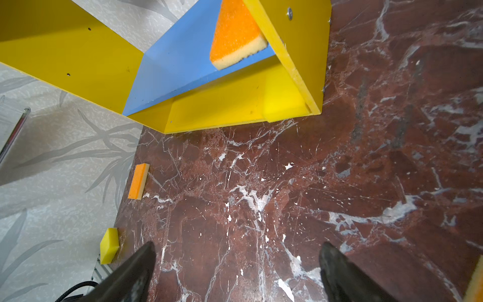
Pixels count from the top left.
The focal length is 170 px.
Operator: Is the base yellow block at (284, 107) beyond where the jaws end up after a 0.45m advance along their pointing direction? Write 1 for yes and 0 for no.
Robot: 0
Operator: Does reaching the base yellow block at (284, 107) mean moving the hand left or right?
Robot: The answer is right.
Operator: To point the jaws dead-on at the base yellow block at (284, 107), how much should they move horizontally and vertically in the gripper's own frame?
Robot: It's 0.080m to the right and 0.027m up in the gripper's frame.
